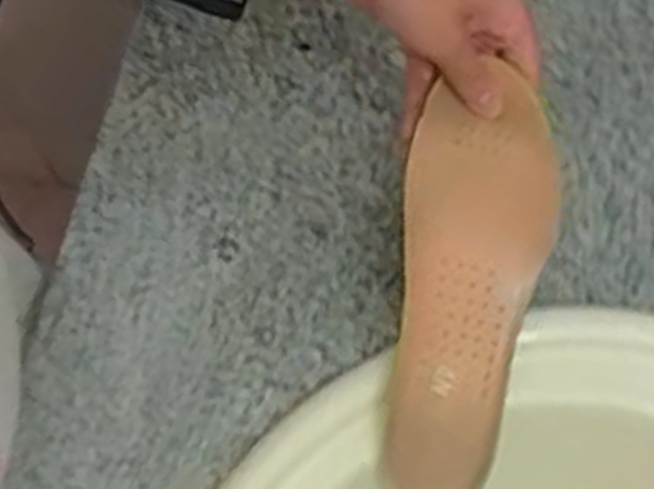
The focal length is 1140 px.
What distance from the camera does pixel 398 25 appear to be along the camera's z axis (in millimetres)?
547

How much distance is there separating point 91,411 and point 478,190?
238mm

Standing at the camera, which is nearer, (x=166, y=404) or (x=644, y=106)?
(x=166, y=404)

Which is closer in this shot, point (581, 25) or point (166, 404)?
point (166, 404)

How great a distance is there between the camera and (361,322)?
0.635 m

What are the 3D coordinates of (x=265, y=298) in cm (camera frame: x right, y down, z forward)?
(-3.4, 3.1, 64.3)

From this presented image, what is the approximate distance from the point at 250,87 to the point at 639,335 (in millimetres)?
279

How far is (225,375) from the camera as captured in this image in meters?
0.624

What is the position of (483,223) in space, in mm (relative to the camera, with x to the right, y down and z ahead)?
(81, -11, 588)

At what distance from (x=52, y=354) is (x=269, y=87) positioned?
0.209 meters

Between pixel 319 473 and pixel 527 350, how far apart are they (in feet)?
0.426

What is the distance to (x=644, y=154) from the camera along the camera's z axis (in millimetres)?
673

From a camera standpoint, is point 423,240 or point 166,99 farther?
point 166,99

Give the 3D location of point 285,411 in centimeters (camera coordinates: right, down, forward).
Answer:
(-2.2, 8.9, 61.4)

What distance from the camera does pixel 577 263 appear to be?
642mm

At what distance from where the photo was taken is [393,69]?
70.9 centimetres

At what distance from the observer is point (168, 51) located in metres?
0.719

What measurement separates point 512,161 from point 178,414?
0.223 meters

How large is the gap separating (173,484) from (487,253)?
0.203 m

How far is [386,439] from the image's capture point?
594mm

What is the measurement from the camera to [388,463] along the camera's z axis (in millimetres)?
592
